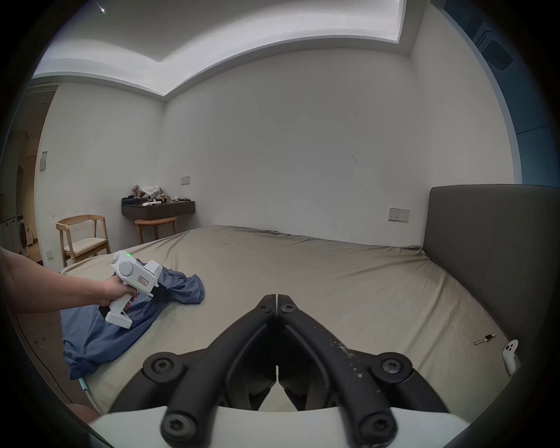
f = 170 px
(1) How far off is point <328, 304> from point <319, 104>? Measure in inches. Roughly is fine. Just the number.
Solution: 56
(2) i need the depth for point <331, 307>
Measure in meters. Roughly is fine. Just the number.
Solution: 0.49
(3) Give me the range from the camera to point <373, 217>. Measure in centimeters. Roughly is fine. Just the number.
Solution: 114
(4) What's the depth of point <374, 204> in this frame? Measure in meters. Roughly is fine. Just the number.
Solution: 1.12
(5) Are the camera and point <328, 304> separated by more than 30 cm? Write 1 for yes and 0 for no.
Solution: 1
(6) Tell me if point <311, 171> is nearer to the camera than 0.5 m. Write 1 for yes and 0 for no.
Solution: 0
